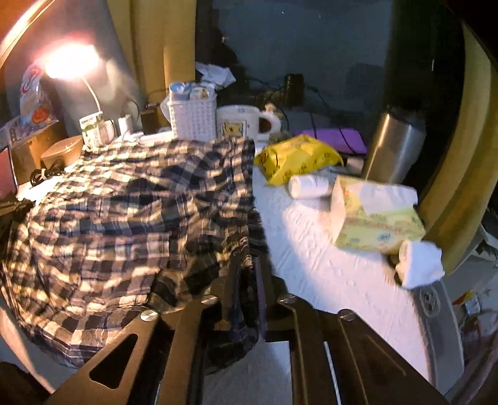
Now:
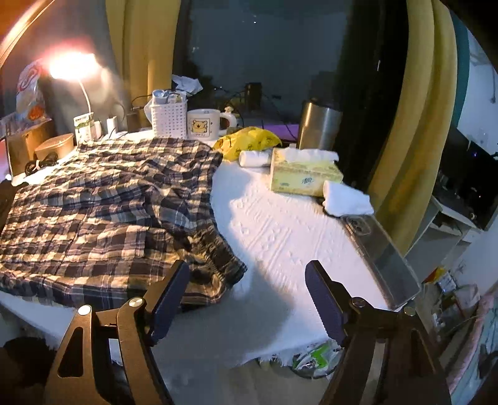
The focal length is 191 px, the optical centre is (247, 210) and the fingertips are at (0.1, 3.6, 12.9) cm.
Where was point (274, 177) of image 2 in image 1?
[344, 231]
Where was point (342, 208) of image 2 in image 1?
[417, 279]
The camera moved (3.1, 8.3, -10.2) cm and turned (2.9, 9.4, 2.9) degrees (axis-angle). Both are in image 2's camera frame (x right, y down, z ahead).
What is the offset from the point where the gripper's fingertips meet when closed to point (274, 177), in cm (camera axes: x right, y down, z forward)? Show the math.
Same point in image 1: (344, 231)
Lens distortion: significant, but it mostly cancels in the depth
Without the rotation = (344, 231) rotated by (-2.9, -9.4, -2.9) degrees = (309, 235)
Parallax in y = 235 - 177 = 58 px
Pixels from centre = 235 - 210 = 25 px
Depth = (focal length * move down - pixels from centre * move ahead) / parallax = (191 * 8.3 - 25 * (-10.2)) / 58 = (1585.3 - (-255)) / 58 = 1840.3 / 58 = 31.7 cm
Right of the camera: about 4.7 cm
Down from the camera: about -5.6 cm
Offset = (right, down, depth) - fingertips = (4.7, -5.6, 31.7) - (0.1, 3.6, 12.9) = (4.6, -9.2, 18.8) cm
Is that point where the fingertips would close? no
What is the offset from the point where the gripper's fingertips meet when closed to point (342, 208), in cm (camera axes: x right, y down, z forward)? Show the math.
Same point in image 1: (417, 279)
Lens distortion: too large to triangulate
Depth: about 27.4 cm
Right of the camera: about 14.9 cm
Down from the camera: about -0.3 cm
Offset = (right, down, depth) - fingertips = (14.9, -0.3, 27.4) - (0.1, 3.6, 12.9) = (14.8, -3.9, 14.5) cm
Is that point where the fingertips would close? no
